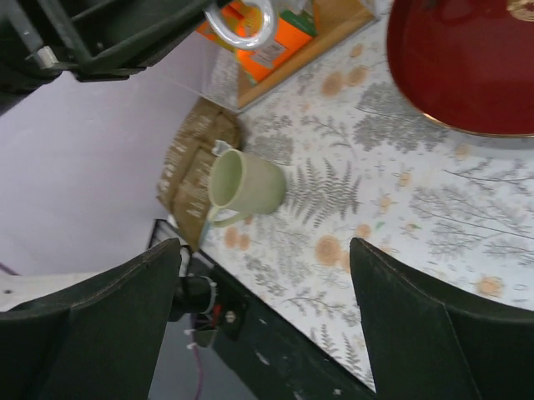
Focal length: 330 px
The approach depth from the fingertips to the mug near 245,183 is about 22.5cm.
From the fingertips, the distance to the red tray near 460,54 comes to 33.0cm.
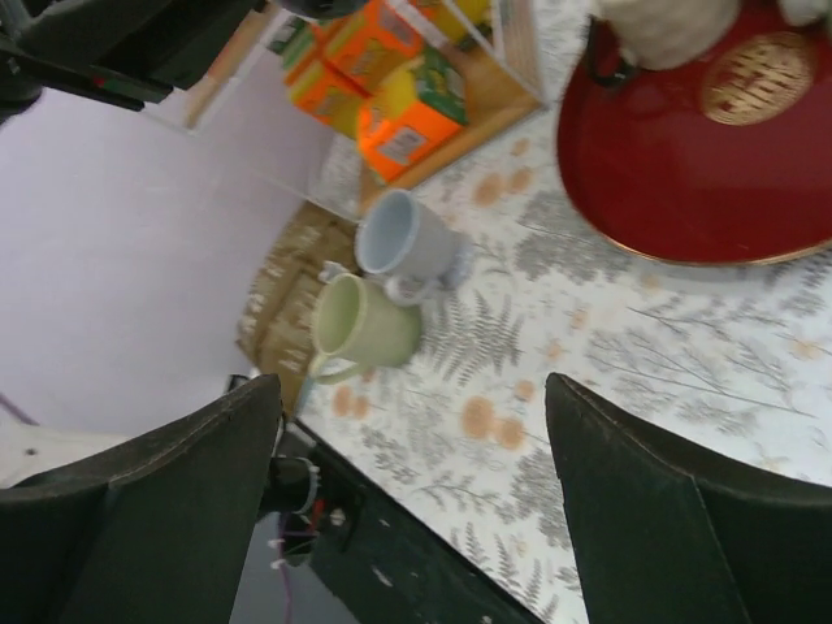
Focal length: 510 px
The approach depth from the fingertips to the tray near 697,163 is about 25.4cm.
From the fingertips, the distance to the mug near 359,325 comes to 35.2cm.
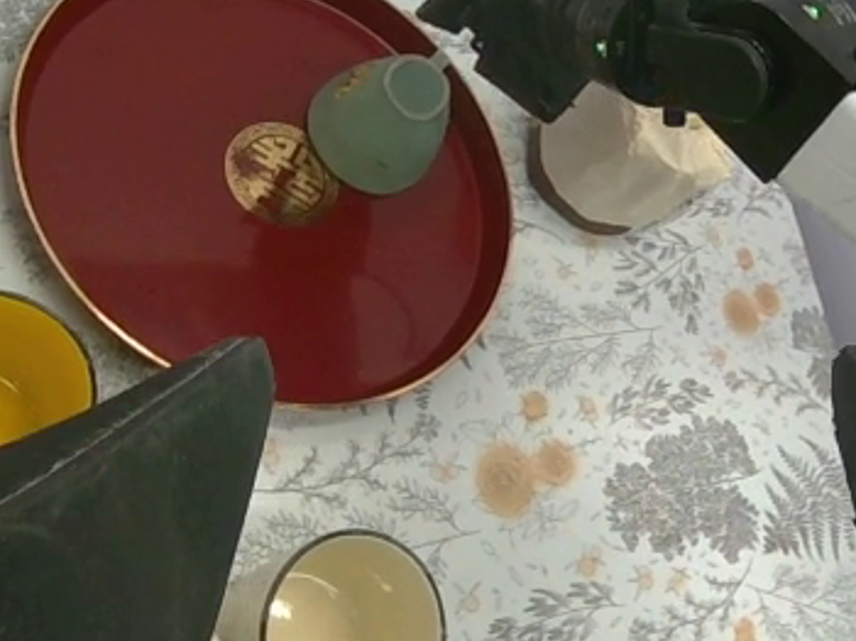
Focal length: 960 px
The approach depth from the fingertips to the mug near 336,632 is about 7.3cm.
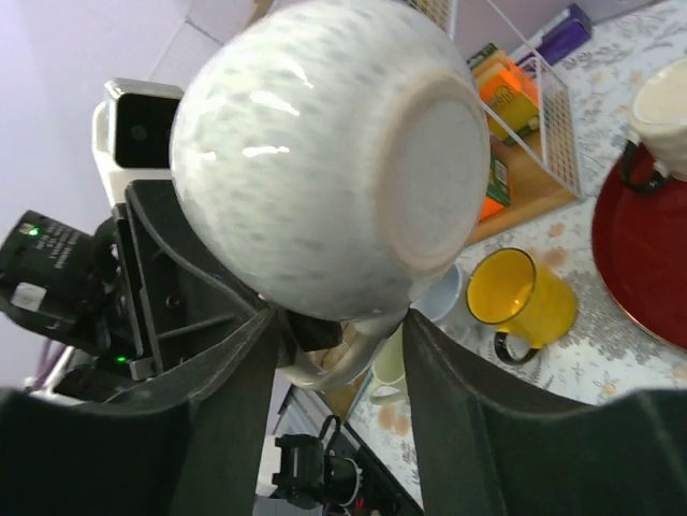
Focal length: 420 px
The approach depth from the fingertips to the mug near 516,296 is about 21.8cm.
